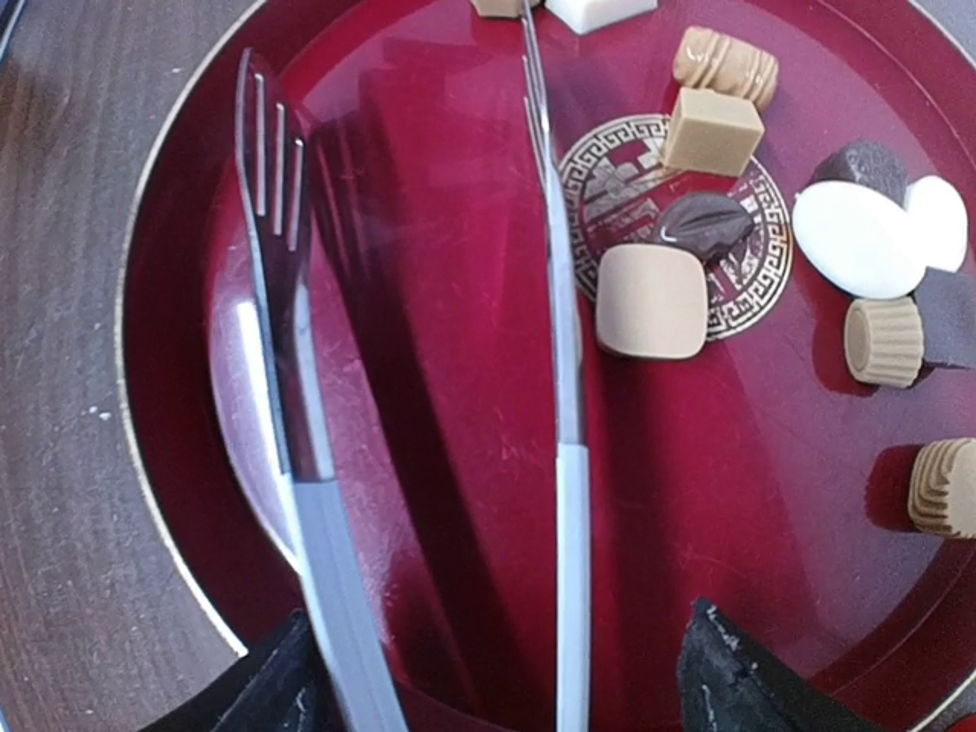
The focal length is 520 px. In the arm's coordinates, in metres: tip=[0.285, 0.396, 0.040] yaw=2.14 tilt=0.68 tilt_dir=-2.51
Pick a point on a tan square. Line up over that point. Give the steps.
Tan square: pixel (651, 296)
Where the gripper would land: (508, 615)
Gap right in the image ≈ 0.036 m
Gap up in the image ≈ 0.072 m
Image right, in the arm's axes = (cos(yaw), sin(yaw)) = (cos(2.14), sin(2.14)) = (-0.539, 0.842)
Image up, in the arm's axes = (-sin(yaw), cos(yaw)) = (-0.842, -0.539)
Move = gap right × image right + gap up × image up = 0.036 × (-0.539, 0.842) + 0.072 × (-0.842, -0.539) = (-0.080, -0.008) m
Target = tip + move = (0.285, 0.396) + (-0.080, -0.008) = (0.205, 0.388) m
Length of the move = √((-0.080)² + (-0.008)²) = 0.080 m
Lined up to begin with (within 0.02 m)? 0.080 ≥ 0.02, so no
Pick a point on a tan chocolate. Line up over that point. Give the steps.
Tan chocolate: pixel (717, 130)
Where the gripper would land: (508, 615)
Gap right in the image ≈ 0.058 m
Gap up in the image ≈ 0.117 m
Image right, in the arm's axes = (cos(yaw), sin(yaw)) = (cos(2.14), sin(2.14)) = (-0.539, 0.842)
Image up, in the arm's axes = (-sin(yaw), cos(yaw)) = (-0.842, -0.539)
Move = gap right × image right + gap up × image up = 0.058 × (-0.539, 0.842) + 0.117 × (-0.842, -0.539) = (-0.130, -0.014) m
Target = tip + move = (0.285, 0.396) + (-0.130, -0.014) = (0.155, 0.382) m
Length of the move = √((-0.130)² + (-0.014)²) = 0.131 m
Lined up to begin with (within 0.02 m)? 0.131 ≥ 0.02, so no
